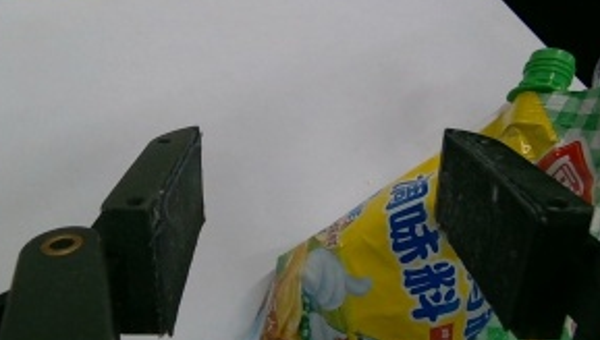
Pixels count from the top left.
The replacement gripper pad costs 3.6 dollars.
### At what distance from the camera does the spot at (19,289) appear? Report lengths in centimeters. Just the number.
6.0

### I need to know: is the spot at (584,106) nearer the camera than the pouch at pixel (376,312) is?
Yes.

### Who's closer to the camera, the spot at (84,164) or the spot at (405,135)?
spot at (84,164)

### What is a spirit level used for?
Checking whether a surface is level

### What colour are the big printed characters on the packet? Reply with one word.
Blue

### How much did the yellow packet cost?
I can't tell from a photo.

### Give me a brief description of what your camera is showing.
Two dark gripper fingers reach in from the left and right over a plain, pale surface. On the right there is a shiny packet with large Chinese characters printed on it, next to something with a checked pattern and a screw-type spout or cap. A dark area shows in the top right corner.

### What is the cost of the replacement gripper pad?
The replacement gripper pad costs 3.6 dollars.

